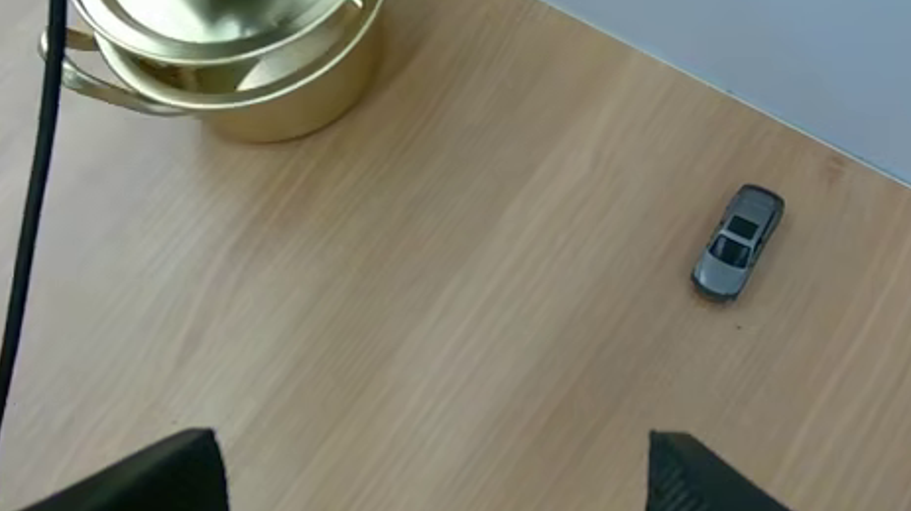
Estimate the car's real width, not how big it looks in the image.
[1] 46 millimeters
[2] 24 millimeters
Answer: 2
Please, the length of the car?
[1] 42 millimeters
[2] 65 millimeters
[3] 101 millimeters
[4] 156 millimeters
Answer: 2
What distance is the car from the camera at?
[1] 1799 millimeters
[2] 392 millimeters
[3] 840 millimeters
Answer: 2
